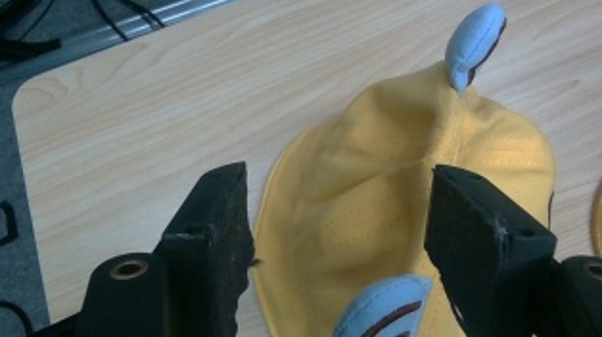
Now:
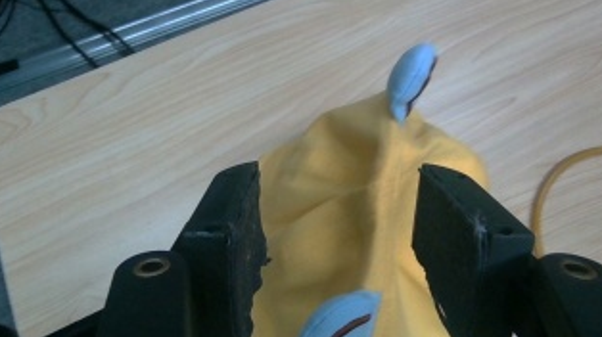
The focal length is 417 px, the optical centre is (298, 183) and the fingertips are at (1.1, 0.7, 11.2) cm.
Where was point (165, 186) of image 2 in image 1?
[198, 161]
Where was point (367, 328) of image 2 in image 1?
[414, 317]
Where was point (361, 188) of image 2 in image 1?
[413, 163]
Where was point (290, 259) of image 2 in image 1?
[329, 239]
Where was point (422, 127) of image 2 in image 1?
[482, 101]
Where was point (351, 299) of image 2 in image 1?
[400, 283]
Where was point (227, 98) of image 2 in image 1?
[266, 72]
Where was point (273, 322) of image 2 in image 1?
[305, 306]
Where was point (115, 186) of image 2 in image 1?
[148, 158]
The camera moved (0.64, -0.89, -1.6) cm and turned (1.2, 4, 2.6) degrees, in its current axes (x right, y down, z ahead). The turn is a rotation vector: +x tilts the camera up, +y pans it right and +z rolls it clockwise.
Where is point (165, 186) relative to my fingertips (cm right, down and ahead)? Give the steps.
Same point in image 1: (198, 161)
Lens distortion: small, but the parallax is too slight for a reliable depth
Estimated depth: about 31.9 cm
Right of the camera = (x - centre x) * depth / focal length = (165 - 298) * 31.9 / 417 = -10.2 cm
Down from the camera = (y - centre y) * depth / focal length = (186 - 183) * 31.9 / 417 = 0.2 cm
Offset = (right, down, depth) - fingertips = (-10.2, 0.2, 31.9) - (1.1, 0.7, 11.2) = (-11.3, -0.5, 20.7) cm
Would the fingertips close on that exact spot? no
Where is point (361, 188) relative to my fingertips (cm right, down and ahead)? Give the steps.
Same point in image 1: (413, 163)
Lens distortion: small
With the camera's turn undone = (413, 163) rotated by (-1.2, -4, -2.6) degrees = (381, 168)
Disparity in x = 381 - 361 = 20 px
Pixels from centre = 381 - 298 = 83 px
Depth = (focal length * move right - pixels from centre * move ahead) / disparity = (417 * 0.64 - 83 * (-1.6)) / 20 = (266.88 - (-132.8)) / 20 = 399.68 / 20 = 20.0 cm
Right of the camera = (x - centre x) * depth / focal length = (361 - 298) * 20.0 / 417 = 3.0 cm
Down from the camera = (y - centre y) * depth / focal length = (188 - 183) * 20.0 / 417 = 0.2 cm
Offset = (right, down, depth) - fingertips = (3.0, 0.2, 20.0) - (1.1, 0.7, 11.2) = (1.9, -0.5, 8.8) cm
Would the fingertips close on that exact spot? no
